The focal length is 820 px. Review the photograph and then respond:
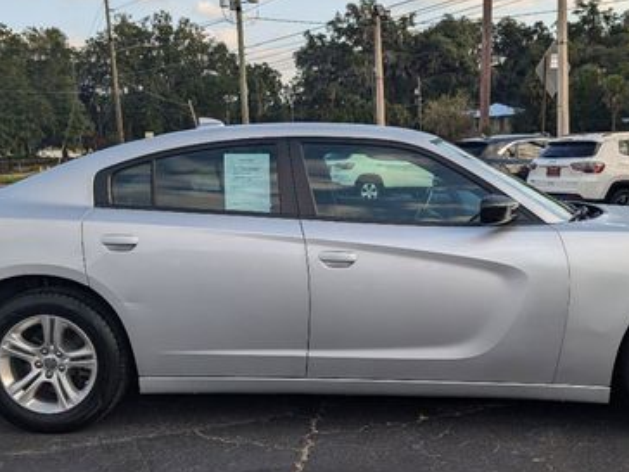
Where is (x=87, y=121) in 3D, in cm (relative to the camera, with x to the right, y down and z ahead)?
(-1816, -910, 6717)

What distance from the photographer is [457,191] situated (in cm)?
406

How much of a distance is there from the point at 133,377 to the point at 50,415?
1.43 ft

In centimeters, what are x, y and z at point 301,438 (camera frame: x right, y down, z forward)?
(-6, 98, 398)

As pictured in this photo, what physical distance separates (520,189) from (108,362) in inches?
86.6

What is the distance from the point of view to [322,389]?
13.2 feet

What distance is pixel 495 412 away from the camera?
4238 millimetres

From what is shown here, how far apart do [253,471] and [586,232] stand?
191 centimetres

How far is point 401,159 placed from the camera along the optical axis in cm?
414

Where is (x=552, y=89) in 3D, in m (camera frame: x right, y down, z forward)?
(6.24, -3.85, 21.58)

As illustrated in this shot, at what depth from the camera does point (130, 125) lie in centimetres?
7483

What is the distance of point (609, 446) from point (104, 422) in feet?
8.24

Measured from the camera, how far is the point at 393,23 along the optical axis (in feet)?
242

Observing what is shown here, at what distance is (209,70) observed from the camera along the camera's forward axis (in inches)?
2971

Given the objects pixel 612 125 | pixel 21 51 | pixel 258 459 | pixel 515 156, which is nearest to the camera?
pixel 258 459

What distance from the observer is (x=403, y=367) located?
3.90 m

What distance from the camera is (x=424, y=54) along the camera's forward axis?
7567 cm

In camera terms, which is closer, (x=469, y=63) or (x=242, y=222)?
(x=242, y=222)

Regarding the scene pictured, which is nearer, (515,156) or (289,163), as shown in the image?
(289,163)

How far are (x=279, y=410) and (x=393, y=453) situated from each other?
0.82 m

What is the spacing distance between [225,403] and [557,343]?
1819mm

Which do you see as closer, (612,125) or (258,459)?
(258,459)

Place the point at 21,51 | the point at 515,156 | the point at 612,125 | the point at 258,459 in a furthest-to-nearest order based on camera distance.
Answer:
the point at 21,51
the point at 612,125
the point at 515,156
the point at 258,459
